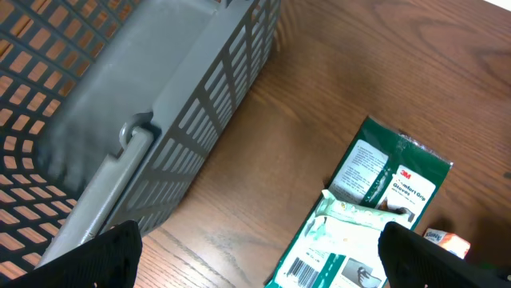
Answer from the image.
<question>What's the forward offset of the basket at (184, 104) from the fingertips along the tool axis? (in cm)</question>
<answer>6.4</answer>
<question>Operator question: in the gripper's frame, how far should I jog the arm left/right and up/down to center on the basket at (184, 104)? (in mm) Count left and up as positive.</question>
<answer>+39, +30</answer>
